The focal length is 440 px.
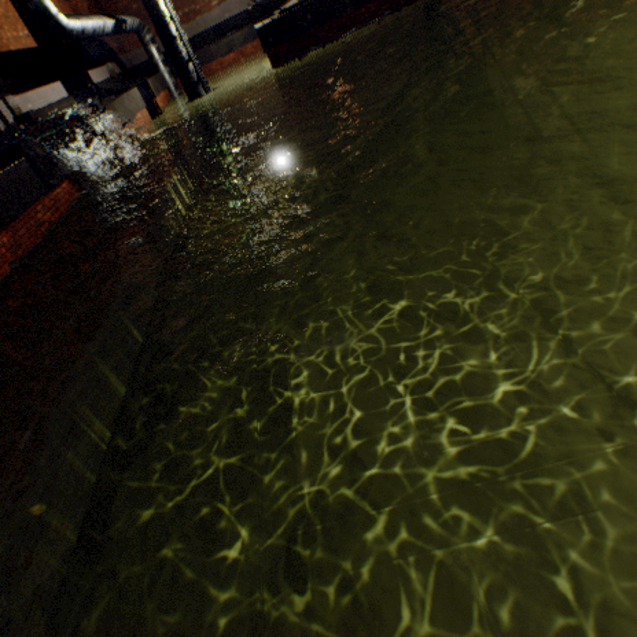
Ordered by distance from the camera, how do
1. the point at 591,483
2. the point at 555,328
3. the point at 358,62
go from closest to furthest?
the point at 591,483 < the point at 555,328 < the point at 358,62

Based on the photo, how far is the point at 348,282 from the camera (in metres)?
10.3

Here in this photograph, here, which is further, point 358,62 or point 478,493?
point 358,62

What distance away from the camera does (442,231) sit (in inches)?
415

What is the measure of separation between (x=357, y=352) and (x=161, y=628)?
5271mm

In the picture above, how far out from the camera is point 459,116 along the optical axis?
1390 centimetres

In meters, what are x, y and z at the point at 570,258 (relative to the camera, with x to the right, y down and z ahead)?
(4.27, -1.05, 8.07)

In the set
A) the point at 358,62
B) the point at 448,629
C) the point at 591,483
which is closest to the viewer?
the point at 448,629

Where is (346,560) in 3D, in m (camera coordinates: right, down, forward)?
(0.31, 2.98, 5.60)

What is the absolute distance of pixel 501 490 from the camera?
223 inches

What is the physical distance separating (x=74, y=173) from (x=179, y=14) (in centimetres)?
1840

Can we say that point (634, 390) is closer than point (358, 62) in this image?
Yes

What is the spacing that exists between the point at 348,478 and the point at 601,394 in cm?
353

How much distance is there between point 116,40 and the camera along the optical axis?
70.4ft

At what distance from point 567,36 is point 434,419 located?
7152 mm

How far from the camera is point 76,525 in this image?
5.95 m

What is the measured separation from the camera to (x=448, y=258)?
9.65 meters

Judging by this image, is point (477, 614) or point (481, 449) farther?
point (481, 449)

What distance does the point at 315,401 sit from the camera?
26.1ft

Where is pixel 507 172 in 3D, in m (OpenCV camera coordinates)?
(4.33, -3.43, 10.69)

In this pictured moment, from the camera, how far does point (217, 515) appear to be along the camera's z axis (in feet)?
21.0

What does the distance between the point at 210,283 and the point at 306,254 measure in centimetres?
280

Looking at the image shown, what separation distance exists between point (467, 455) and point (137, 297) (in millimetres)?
7622
